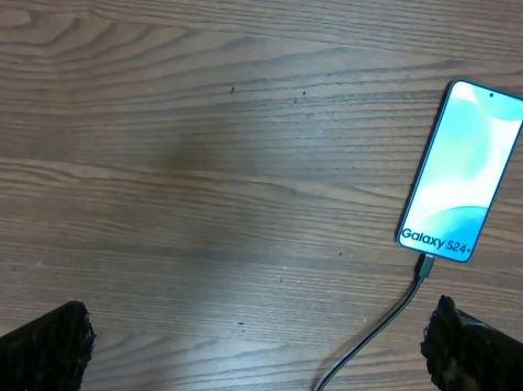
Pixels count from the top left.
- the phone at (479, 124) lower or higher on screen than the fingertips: Higher.
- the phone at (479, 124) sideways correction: Right by 19.1 centimeters.
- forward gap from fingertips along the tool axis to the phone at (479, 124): 24.2 centimeters.
